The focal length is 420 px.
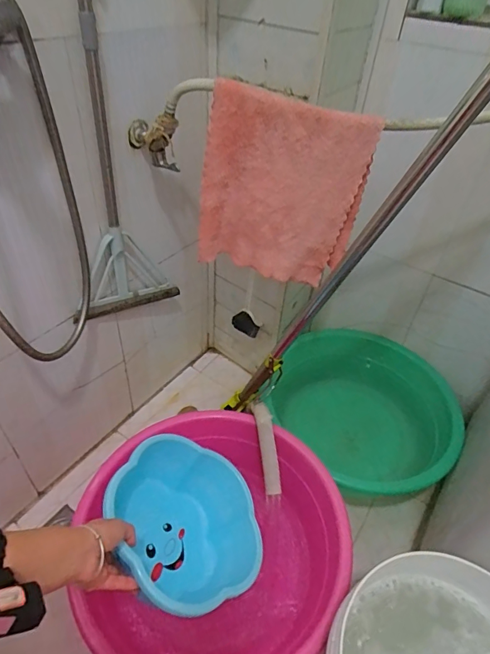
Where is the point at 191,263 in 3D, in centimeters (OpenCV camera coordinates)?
(-13.8, -16.6, 108.5)

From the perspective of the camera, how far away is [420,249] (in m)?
1.023

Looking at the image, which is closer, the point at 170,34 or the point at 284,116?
the point at 284,116

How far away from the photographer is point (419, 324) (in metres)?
1.115

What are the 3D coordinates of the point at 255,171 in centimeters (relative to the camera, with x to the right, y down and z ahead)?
(1.8, -27.1, 72.7)

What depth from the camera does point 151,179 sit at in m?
0.862

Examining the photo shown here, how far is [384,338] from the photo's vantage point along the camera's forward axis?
1164 mm

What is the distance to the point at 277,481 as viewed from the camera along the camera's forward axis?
32.08 inches

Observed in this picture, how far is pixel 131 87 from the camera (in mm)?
813

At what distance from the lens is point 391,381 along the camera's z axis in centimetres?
113.1

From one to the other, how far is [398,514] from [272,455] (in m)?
0.409

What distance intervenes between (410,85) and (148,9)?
52.1cm

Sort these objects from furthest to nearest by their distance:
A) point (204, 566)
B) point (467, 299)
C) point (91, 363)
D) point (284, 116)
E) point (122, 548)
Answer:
1. point (467, 299)
2. point (91, 363)
3. point (204, 566)
4. point (284, 116)
5. point (122, 548)

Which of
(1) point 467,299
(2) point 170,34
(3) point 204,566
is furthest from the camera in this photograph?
(1) point 467,299

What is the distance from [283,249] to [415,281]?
460 mm

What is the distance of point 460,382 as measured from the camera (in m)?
1.131

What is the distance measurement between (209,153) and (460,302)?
0.730m

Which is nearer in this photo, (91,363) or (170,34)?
(170,34)

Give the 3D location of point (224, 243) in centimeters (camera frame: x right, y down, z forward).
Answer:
(-4.0, -16.2, 80.7)

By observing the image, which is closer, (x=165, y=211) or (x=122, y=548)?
(x=122, y=548)

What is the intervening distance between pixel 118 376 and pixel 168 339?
0.589ft

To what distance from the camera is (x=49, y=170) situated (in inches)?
26.54

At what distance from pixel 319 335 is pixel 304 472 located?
41.6cm
